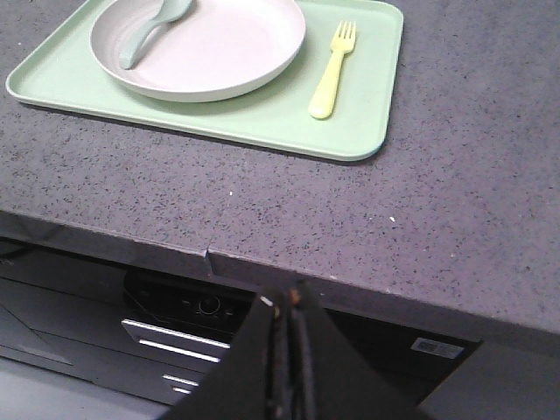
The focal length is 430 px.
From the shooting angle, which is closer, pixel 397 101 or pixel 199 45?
pixel 397 101

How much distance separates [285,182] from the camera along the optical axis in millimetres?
362

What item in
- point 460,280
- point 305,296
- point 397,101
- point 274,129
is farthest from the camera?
point 397,101

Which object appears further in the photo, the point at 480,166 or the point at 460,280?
the point at 480,166

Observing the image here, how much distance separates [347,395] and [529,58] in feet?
1.674

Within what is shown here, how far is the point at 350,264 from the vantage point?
1.029 ft

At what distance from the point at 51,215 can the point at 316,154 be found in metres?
0.220

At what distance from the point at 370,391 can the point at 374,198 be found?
0.960 ft

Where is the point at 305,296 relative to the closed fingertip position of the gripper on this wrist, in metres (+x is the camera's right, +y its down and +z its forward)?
(0.004, -0.009, -0.012)

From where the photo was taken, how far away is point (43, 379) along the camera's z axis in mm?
1062

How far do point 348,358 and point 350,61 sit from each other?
0.428 m

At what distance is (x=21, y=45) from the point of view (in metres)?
0.485

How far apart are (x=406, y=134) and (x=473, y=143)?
0.193 feet

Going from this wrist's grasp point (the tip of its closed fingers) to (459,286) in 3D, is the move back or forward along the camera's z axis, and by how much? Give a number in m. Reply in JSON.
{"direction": "forward", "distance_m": 0.186}

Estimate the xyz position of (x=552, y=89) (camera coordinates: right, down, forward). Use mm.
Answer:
(274, -110, 433)

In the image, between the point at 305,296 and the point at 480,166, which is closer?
the point at 305,296

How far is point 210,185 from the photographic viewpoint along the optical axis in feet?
1.186

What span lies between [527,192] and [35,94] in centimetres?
45.8

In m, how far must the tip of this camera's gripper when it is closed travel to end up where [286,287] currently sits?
0.217

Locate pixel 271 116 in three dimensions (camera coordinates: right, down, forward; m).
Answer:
(-0.005, -0.079, 0.411)

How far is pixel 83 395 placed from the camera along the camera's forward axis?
1.040 m

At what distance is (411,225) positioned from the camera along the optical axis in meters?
0.334

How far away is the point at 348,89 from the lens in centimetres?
43.4

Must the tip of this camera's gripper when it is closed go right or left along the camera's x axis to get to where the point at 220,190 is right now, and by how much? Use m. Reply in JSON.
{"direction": "left", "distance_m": 0.050}

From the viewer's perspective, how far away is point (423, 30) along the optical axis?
0.502 meters

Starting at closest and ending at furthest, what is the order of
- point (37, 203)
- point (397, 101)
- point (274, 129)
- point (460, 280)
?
point (460, 280) → point (37, 203) → point (274, 129) → point (397, 101)

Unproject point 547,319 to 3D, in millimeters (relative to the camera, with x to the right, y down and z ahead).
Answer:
(179, 79, 287)
